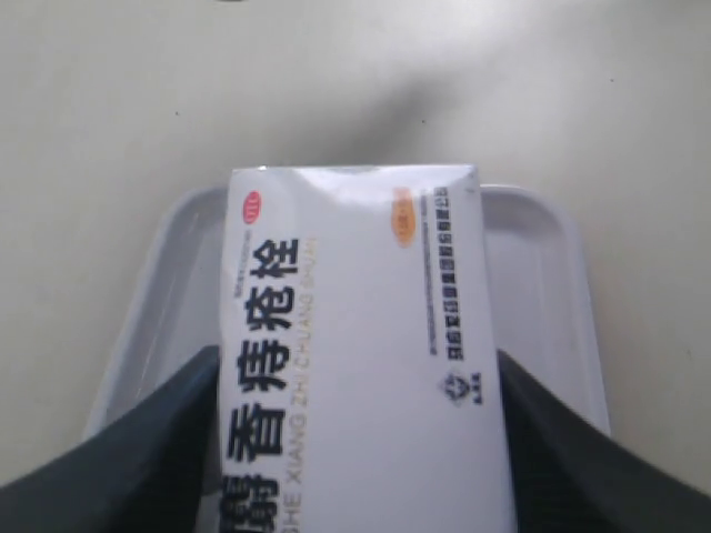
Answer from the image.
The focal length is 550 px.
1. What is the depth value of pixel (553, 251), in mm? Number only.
241
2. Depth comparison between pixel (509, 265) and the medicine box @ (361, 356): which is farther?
pixel (509, 265)
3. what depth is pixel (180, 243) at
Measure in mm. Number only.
260
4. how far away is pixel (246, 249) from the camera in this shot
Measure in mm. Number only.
104
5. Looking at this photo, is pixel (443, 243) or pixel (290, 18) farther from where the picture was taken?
pixel (290, 18)
